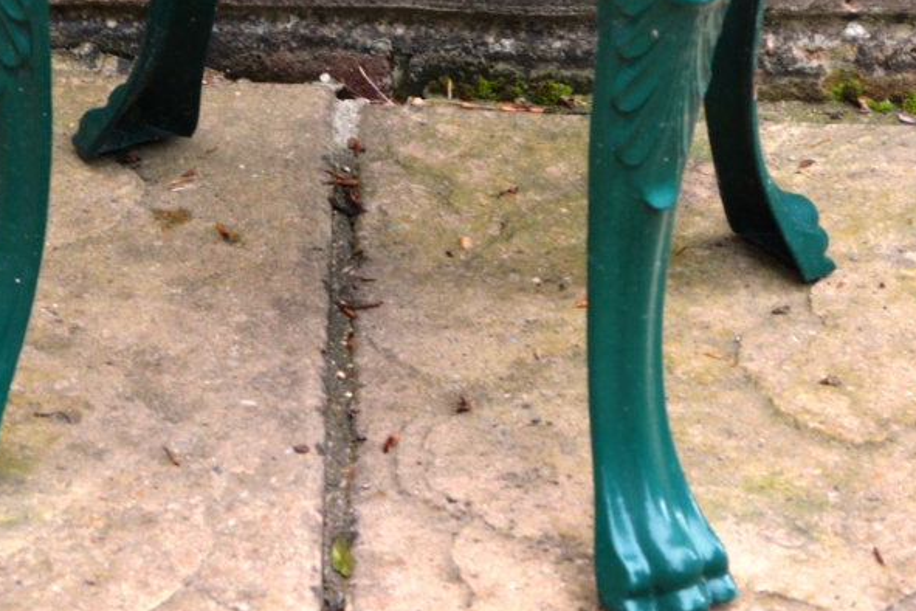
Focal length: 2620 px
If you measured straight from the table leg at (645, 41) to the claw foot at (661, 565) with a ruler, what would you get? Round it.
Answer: approx. 0.2 m
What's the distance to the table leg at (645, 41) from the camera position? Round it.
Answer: approx. 1.0 m
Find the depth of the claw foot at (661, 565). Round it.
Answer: approx. 1.1 m
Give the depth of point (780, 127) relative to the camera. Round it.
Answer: approx. 1.4 m
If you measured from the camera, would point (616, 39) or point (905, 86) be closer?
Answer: point (616, 39)
